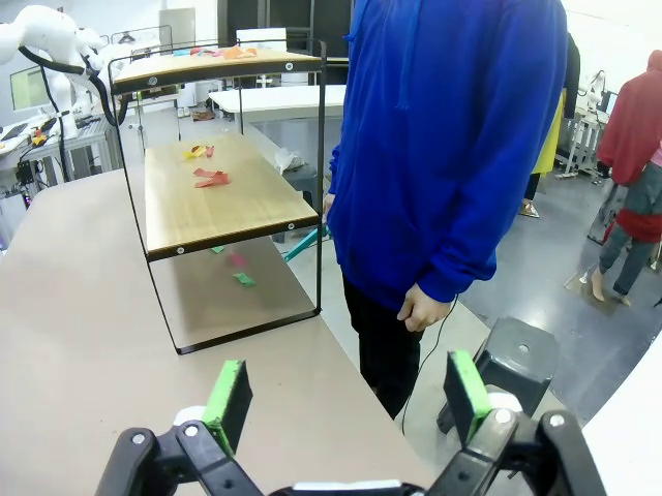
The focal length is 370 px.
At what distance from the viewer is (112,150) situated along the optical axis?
2135 millimetres

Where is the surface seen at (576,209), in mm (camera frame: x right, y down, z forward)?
(2270, -448, 2913)

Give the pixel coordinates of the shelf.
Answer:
[222,202]

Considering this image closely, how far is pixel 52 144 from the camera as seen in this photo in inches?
65.18

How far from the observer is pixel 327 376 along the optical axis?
44.3 centimetres

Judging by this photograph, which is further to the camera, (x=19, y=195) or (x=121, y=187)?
(x=19, y=195)

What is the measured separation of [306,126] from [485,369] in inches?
75.32

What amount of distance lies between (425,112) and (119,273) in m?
0.57

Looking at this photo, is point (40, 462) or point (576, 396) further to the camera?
point (576, 396)

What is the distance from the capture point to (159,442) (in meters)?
0.10

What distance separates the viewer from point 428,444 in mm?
1194

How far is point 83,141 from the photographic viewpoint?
181.1 cm

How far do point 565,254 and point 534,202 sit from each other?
0.85m

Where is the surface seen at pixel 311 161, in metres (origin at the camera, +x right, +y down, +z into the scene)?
(-0.132, -0.640, 2.425)

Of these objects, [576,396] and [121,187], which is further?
[576,396]

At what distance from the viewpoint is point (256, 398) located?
0.41 m

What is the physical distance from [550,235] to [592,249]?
1.180ft

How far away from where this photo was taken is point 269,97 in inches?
75.25
